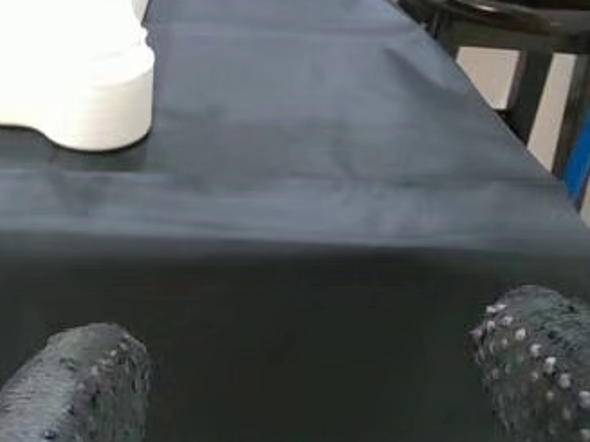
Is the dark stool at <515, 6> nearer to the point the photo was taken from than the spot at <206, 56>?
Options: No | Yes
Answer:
No
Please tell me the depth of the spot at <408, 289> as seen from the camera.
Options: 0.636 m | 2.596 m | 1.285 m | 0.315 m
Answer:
0.315 m
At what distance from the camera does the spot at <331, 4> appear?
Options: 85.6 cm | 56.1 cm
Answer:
56.1 cm
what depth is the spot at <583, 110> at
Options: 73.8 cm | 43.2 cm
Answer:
73.8 cm
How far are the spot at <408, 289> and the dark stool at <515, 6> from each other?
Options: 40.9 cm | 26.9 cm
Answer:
40.9 cm
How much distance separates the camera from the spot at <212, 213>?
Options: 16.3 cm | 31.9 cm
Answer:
31.9 cm
